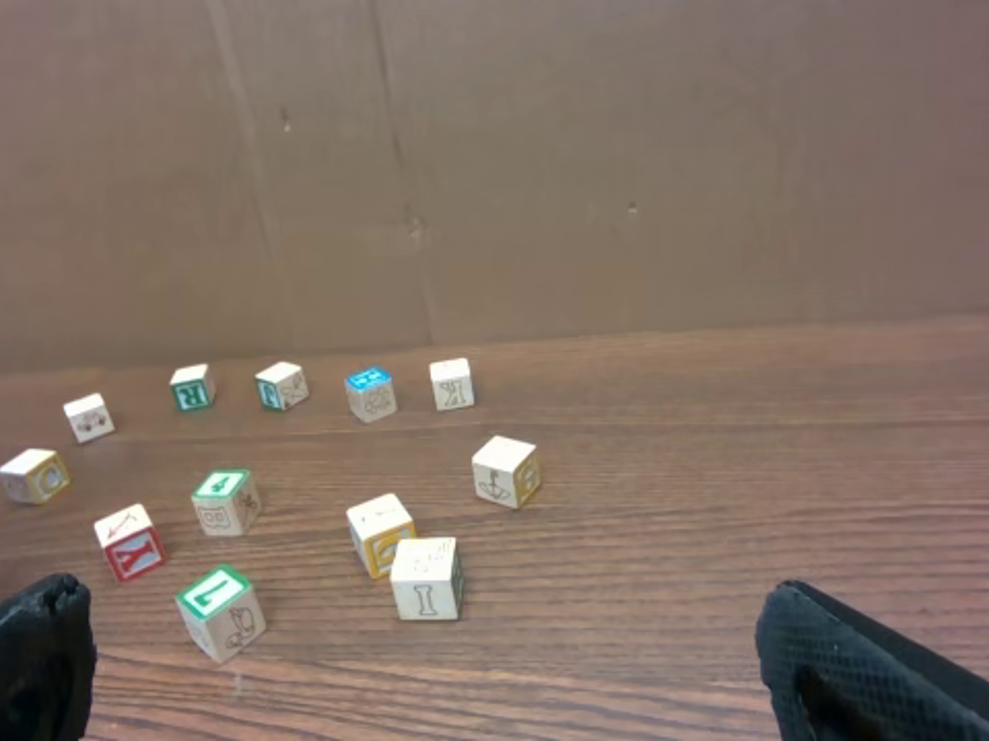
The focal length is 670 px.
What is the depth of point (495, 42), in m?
0.529
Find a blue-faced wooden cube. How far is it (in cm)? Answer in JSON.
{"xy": [371, 398], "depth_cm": 52.7}
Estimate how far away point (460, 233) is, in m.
0.605
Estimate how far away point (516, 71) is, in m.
0.535
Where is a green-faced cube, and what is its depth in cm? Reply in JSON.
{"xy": [221, 604], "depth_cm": 32.8}
